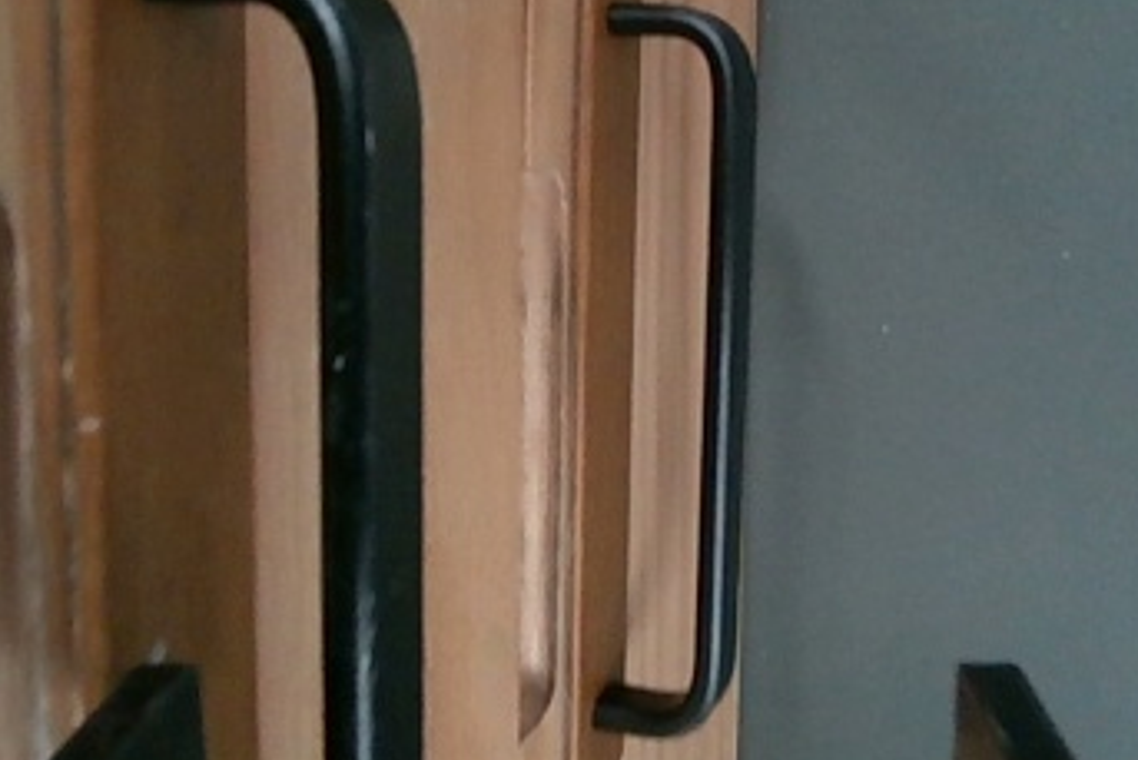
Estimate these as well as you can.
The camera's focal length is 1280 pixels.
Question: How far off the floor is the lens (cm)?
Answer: 40.2 cm

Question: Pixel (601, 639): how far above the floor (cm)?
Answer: 13.0 cm

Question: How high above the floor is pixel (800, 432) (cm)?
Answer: 0.0 cm

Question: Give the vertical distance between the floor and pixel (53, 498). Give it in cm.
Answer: 29.7 cm

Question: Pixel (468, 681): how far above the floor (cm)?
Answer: 19.6 cm

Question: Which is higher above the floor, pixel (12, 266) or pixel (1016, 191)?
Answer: pixel (12, 266)

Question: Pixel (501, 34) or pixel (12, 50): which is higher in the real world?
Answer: pixel (12, 50)

